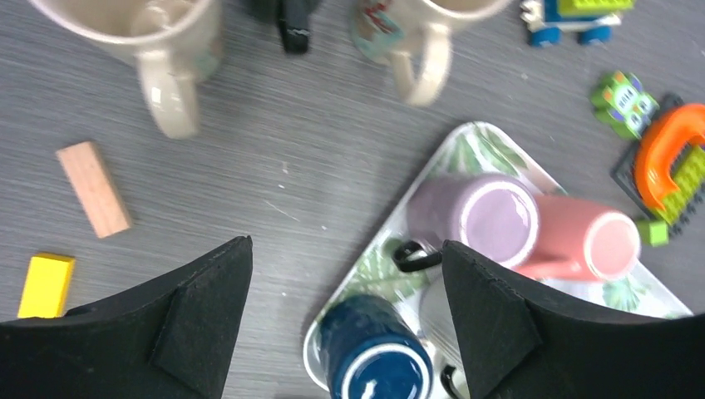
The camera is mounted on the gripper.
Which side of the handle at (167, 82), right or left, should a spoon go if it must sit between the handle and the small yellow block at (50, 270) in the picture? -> left
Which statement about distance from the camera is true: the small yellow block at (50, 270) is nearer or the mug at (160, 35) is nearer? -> the mug is nearer
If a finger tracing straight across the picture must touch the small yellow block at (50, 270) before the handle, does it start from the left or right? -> left
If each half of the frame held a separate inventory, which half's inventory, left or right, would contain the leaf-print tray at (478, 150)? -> right
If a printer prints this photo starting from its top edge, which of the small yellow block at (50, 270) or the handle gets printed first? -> the handle
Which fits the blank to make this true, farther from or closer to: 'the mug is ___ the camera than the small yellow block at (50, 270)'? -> closer to
